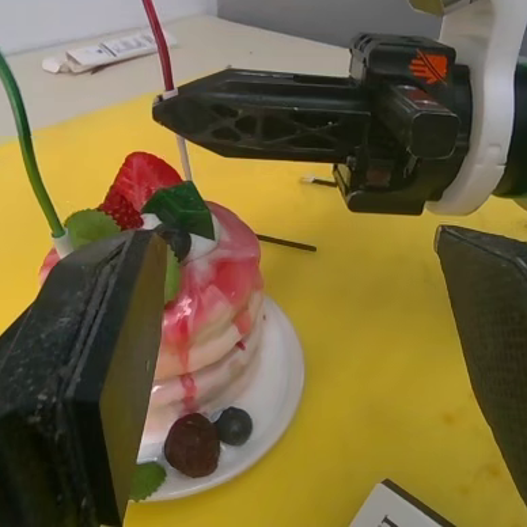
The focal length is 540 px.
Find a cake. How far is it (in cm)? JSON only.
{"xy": [215, 315], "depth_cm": 18.2}
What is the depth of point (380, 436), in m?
0.20
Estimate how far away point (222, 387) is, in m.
0.19
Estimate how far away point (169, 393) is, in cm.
18.2
